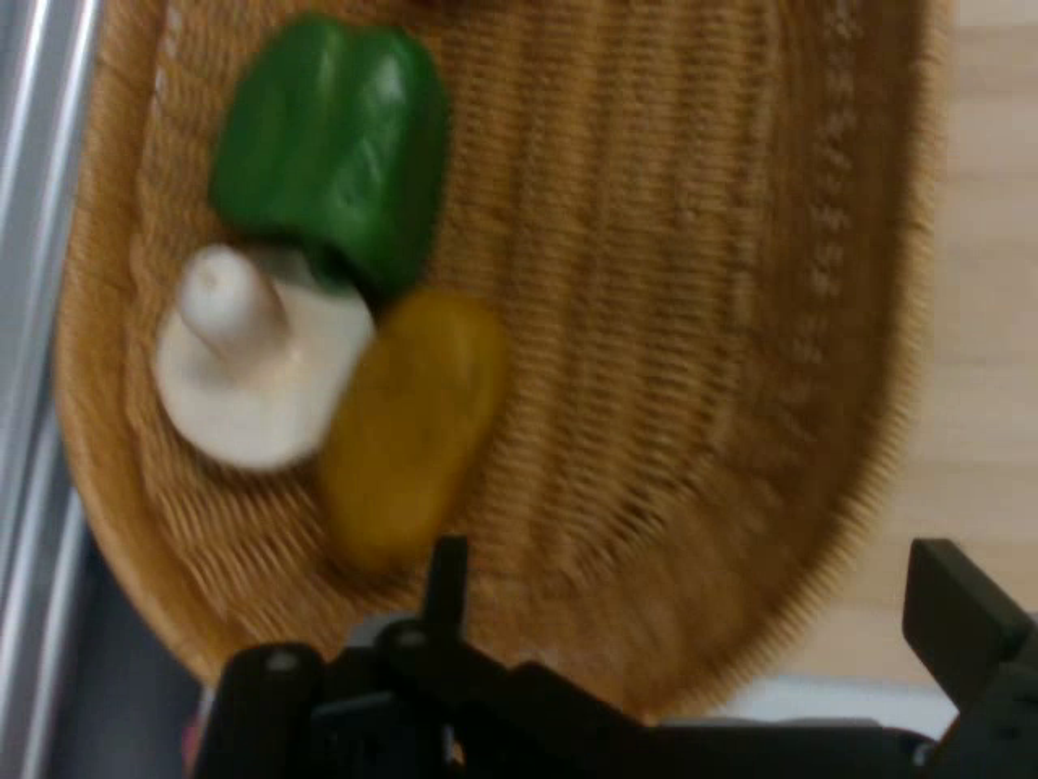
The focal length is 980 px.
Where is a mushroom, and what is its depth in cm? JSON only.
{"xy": [258, 362], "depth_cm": 31.6}
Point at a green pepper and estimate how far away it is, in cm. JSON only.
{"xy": [336, 142], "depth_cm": 30.6}
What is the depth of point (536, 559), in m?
0.334
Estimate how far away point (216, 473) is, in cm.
34.1
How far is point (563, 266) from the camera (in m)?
0.344
